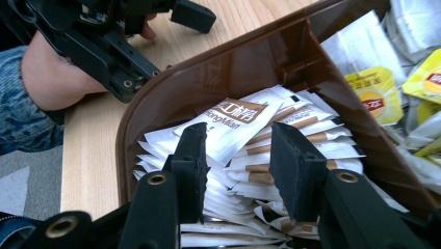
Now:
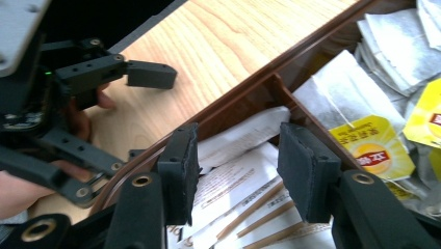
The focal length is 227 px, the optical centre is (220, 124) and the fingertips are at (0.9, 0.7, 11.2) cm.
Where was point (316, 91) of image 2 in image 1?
[337, 45]
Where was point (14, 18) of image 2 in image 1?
out of view
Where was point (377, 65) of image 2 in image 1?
[396, 33]
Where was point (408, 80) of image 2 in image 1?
[418, 43]
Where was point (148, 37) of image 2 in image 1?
out of view
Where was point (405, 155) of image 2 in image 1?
[397, 104]
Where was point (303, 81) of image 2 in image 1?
[328, 36]
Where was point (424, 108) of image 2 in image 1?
[425, 69]
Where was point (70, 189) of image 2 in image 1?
[119, 78]
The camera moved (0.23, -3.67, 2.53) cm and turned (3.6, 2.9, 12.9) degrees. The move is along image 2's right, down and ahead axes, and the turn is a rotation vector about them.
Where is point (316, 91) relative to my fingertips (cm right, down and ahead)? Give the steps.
Same point in image 1: (337, 45)
Lens distortion: small
Without the rotation = (337, 45) rotated by (-3.6, -2.9, -12.9) degrees = (303, 40)
Disparity in y = 40 − 91 = -51 px
Pixels from centre = 40 − 124 = -84 px
Depth = (focal length × move down − pixels from centre × move ahead) ÷ disparity = (227 × (-3.67) − (-84) × 2.53) ÷ (-51) = (-833.09 − (-212.52)) ÷ (-51) = -620.57 ÷ (-51) = 12.2 cm
Right of the camera = (x − centre x) × depth ÷ focal length = (316 − 220) × 12.2 ÷ 227 = 5.2 cm
Down from the camera = (y − centre y) × depth ÷ focal length = (91 − 124) × 12.2 ÷ 227 = -1.8 cm
From the fingertips = (right, down, depth) − fingertips = (5.2, -1.8, 12.2) − (0.9, 0.7, 11.2) = (4.3, -2.5, 1.0) cm
Would the fingertips close on that exact spot? no
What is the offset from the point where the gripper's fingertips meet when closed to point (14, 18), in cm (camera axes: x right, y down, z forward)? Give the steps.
Same point in image 1: out of view, so can't triangulate
Depth ≈ 9.8 cm
Right of the camera = (x − centre x) × depth ÷ focal length = (14 − 220) × 9.8 ÷ 227 = -8.9 cm
Down from the camera = (y − centre y) × depth ÷ focal length = (18 − 124) × 9.8 ÷ 227 = -4.6 cm
From the fingertips = (right, down, depth) − fingertips = (-8.9, -4.6, 9.8) − (0.9, 0.7, 11.2) = (-9.8, -5.3, -1.4) cm
Would the fingertips close on that exact spot? no
